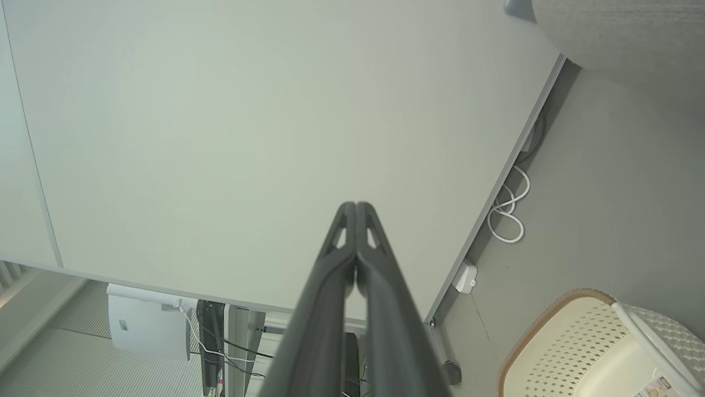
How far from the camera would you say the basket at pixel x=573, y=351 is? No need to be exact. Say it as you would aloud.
eighteen inches
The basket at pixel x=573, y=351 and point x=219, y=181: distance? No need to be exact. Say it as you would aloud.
thirty-two inches
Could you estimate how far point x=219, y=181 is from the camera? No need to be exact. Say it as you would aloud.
twenty-nine inches
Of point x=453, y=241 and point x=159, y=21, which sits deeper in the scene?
point x=453, y=241
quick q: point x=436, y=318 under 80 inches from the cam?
yep
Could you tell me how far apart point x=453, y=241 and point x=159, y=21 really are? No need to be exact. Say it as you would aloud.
thirty-four inches
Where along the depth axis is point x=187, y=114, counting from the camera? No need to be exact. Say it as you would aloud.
twenty-five inches
